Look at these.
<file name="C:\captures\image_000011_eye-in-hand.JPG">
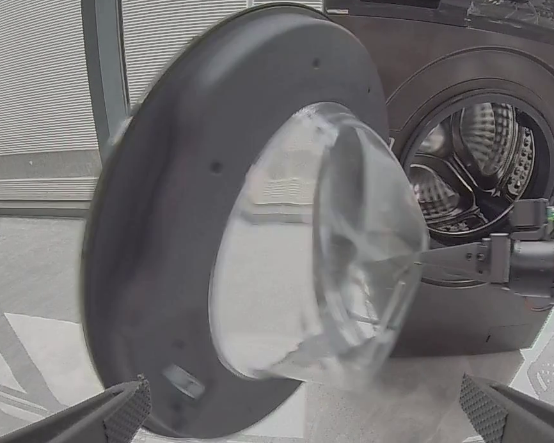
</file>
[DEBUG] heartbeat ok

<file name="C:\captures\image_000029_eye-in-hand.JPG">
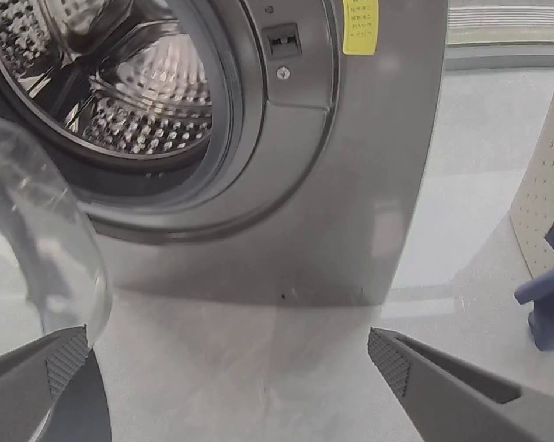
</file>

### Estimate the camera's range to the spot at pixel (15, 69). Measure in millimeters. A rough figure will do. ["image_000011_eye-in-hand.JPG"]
1192

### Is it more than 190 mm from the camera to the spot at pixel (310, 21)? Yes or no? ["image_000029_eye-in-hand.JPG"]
no

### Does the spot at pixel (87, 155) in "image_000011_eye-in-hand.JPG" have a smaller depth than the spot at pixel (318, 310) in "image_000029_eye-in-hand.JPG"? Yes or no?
no

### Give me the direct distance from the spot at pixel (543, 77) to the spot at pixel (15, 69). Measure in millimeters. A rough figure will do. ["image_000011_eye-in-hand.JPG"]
1843

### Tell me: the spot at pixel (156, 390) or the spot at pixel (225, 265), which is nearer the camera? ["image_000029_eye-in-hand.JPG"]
spot at pixel (225, 265)

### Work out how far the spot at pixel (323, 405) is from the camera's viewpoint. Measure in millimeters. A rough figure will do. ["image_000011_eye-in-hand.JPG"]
646

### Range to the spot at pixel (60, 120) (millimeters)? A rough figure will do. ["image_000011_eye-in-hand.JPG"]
1294

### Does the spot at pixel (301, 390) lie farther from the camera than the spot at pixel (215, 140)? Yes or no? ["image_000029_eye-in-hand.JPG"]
yes

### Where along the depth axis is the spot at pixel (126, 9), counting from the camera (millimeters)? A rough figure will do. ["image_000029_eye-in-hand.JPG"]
376

